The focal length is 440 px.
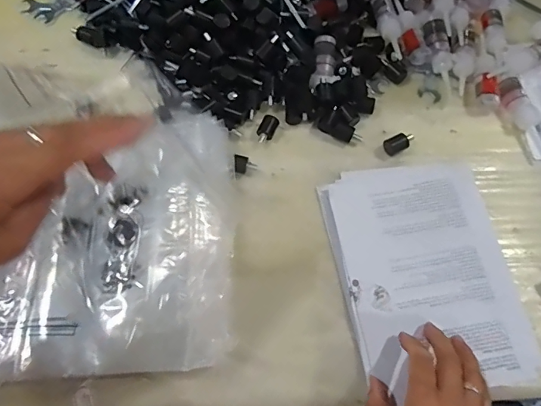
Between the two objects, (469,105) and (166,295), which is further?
(469,105)

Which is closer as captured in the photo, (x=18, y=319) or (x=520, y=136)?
(x=18, y=319)

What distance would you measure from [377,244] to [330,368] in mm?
129

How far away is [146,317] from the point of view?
0.411 metres

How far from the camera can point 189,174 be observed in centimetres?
45.4

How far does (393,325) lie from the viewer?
425 millimetres

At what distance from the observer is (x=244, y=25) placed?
504 mm

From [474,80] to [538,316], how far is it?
0.279 m

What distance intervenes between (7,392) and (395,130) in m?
0.475

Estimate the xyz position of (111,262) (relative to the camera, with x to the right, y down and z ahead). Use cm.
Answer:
(-15.6, 5.7, 43.8)

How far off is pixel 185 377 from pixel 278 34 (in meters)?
0.379

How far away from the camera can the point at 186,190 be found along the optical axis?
449 mm

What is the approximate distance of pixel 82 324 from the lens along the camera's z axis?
41.4 centimetres

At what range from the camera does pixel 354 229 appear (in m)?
0.460

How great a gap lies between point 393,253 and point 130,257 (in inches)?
10.40

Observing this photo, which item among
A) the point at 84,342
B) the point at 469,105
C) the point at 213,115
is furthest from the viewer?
the point at 469,105

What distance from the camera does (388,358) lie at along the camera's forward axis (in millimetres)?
415

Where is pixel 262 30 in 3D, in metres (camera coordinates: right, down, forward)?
(-0.009, -0.207, 0.515)

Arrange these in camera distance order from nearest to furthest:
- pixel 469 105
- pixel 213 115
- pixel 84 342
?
1. pixel 84 342
2. pixel 213 115
3. pixel 469 105

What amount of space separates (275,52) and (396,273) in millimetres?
280

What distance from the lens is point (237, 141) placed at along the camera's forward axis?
0.496 meters

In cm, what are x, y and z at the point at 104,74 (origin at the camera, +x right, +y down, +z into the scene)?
(-20.3, -15.7, 53.0)
